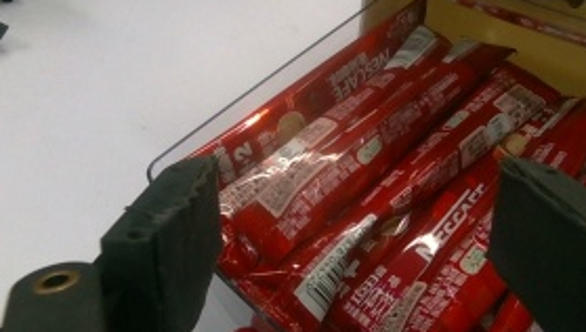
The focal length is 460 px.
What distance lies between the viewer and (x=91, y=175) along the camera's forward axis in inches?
9.16

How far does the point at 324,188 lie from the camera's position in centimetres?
14.7

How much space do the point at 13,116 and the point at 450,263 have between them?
0.832 ft

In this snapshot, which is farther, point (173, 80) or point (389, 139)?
point (173, 80)

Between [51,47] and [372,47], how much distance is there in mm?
247

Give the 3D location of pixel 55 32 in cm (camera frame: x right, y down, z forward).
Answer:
(-17.6, -9.9, 34.3)

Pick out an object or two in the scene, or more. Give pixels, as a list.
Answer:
- clear drawer (322, 217)

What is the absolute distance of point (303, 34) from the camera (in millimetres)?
352

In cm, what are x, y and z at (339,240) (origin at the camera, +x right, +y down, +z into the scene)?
(1.4, 2.2, 13.8)

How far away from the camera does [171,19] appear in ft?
1.191

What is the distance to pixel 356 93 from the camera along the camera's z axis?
0.598 feet

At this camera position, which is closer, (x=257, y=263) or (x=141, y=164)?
(x=257, y=263)

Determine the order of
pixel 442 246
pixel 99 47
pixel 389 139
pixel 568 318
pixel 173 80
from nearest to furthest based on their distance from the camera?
pixel 568 318 → pixel 442 246 → pixel 389 139 → pixel 173 80 → pixel 99 47

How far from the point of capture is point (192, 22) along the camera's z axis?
362 millimetres

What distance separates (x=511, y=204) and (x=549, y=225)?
1.1 cm

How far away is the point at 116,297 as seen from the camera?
2.62 inches

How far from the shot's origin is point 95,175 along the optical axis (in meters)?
0.233
